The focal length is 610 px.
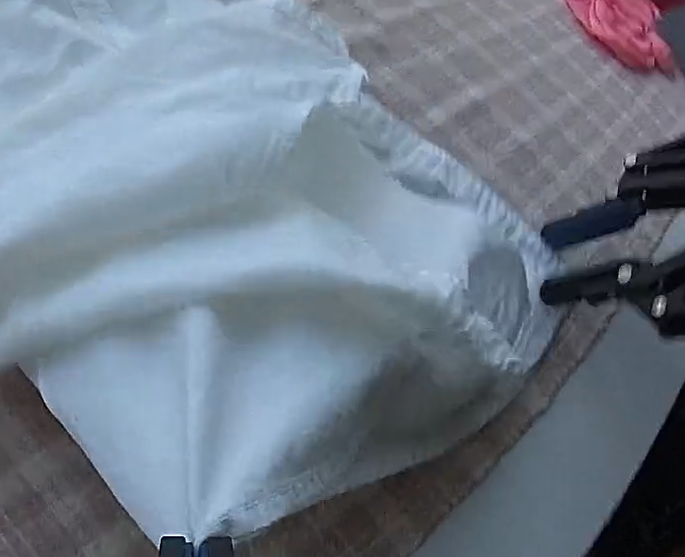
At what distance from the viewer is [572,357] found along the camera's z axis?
34.4cm

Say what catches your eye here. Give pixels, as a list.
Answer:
- white shirt (50, 191)

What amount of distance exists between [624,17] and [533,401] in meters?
0.458

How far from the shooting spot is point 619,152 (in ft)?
1.544

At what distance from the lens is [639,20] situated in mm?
550

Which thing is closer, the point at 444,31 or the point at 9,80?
the point at 9,80

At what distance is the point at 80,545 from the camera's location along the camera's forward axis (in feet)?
0.696

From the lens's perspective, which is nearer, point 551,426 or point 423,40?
point 551,426

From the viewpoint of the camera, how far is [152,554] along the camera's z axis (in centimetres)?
22.1

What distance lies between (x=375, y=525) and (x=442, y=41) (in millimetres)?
361

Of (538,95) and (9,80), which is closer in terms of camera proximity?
(9,80)

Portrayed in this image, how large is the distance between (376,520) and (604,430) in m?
0.160

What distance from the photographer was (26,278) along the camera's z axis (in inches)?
7.27

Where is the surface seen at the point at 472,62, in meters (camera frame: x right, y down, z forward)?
(0.108, -0.171, 0.454)

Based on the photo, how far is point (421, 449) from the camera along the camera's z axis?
0.820 ft

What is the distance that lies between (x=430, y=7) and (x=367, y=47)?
10.4 centimetres

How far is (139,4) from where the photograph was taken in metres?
0.324

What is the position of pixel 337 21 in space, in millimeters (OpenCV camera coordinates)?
(5, -190, 424)
